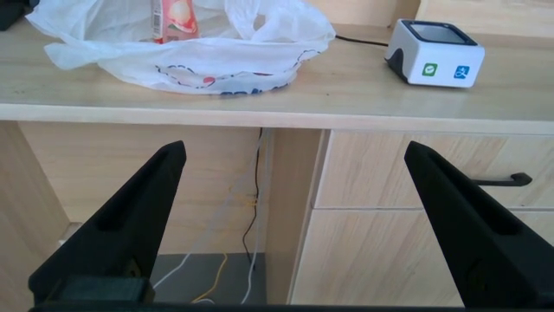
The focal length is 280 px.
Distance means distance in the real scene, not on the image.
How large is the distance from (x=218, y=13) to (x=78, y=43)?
0.734 feet

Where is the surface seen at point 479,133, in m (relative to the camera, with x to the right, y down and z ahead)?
(0.241, -0.036, 0.336)

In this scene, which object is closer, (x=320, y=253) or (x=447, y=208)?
(x=447, y=208)

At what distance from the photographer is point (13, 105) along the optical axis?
28.0 cm

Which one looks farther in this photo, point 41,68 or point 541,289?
point 41,68

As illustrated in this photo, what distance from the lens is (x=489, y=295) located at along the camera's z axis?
0.08m

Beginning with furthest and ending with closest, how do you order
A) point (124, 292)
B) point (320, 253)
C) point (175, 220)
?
1. point (175, 220)
2. point (320, 253)
3. point (124, 292)

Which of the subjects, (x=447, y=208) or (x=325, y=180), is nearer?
(x=447, y=208)

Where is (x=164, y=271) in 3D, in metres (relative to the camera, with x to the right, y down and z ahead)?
(-0.448, 0.430, 1.128)

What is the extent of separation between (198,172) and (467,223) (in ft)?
2.96

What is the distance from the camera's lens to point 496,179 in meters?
0.40

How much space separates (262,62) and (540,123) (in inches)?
13.33

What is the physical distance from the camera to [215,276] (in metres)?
1.12

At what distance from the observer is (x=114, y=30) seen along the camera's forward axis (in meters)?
0.39

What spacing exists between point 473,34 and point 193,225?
107.5 centimetres

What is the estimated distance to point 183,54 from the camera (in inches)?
11.88

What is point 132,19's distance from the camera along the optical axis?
400mm

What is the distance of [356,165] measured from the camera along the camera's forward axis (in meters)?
0.36

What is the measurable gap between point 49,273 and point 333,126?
282mm

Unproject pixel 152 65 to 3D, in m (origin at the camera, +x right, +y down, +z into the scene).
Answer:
(-0.131, -0.103, 0.300)

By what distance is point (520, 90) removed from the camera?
0.42 metres

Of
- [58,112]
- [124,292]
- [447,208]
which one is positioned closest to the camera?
[124,292]

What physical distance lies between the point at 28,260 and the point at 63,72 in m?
0.82
